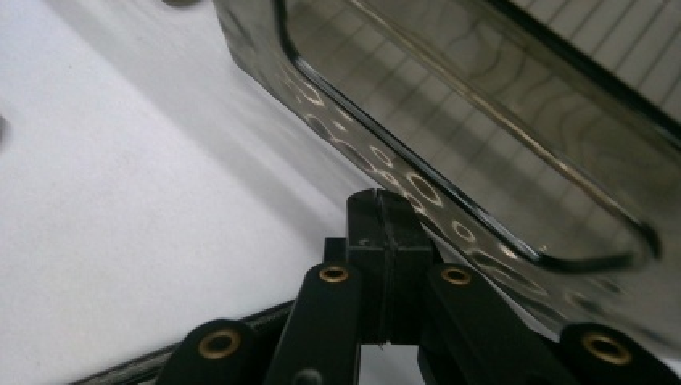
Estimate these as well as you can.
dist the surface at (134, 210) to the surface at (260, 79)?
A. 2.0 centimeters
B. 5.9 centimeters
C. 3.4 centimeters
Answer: B
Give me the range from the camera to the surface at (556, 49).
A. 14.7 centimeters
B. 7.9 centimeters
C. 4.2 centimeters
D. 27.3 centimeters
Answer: C
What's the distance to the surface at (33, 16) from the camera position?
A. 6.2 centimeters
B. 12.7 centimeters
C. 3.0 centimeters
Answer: B
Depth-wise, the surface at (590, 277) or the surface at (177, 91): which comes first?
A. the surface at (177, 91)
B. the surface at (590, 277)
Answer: B
